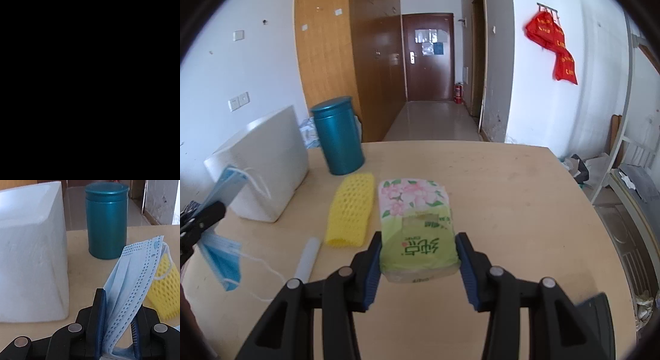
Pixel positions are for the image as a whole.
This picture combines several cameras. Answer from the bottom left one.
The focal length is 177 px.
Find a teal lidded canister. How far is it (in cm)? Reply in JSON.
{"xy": [107, 221], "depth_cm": 33.0}
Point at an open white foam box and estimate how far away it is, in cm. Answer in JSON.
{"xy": [6, 255], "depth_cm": 16.0}
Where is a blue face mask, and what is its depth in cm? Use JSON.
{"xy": [134, 275], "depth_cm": 10.7}
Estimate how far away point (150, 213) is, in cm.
225.2
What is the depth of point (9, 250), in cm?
15.8
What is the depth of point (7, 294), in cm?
19.0
